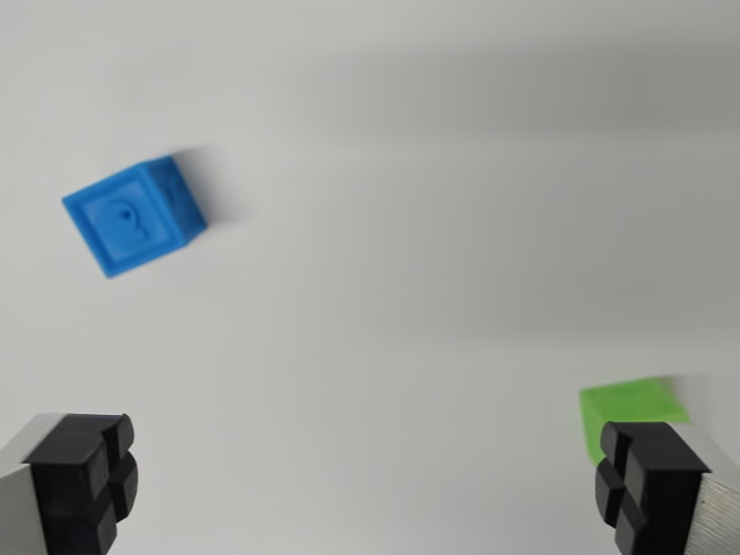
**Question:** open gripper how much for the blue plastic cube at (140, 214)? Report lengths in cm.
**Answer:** Best guess: 7.1 centimetres.

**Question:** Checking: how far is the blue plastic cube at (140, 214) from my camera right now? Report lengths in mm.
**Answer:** Maybe 350 millimetres.

